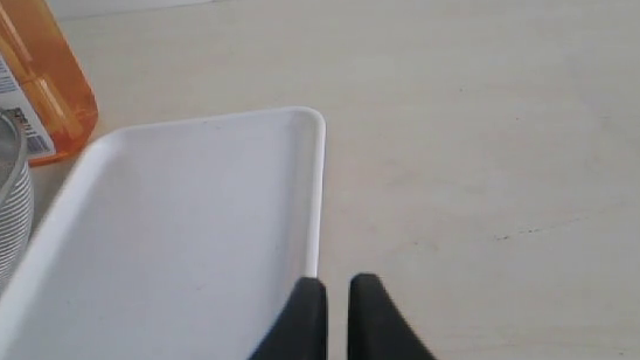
### Sideways distance, fingertips to the orange soap bottle located at [28, 59]?
a) left by 0.222 m
b) right by 0.222 m
a

### Along the gripper's forward direction, how far do the fingertips have left to the orange soap bottle located at [28, 59]?
a) 0.936 m
b) 0.553 m
c) 1.582 m
d) 0.327 m
d

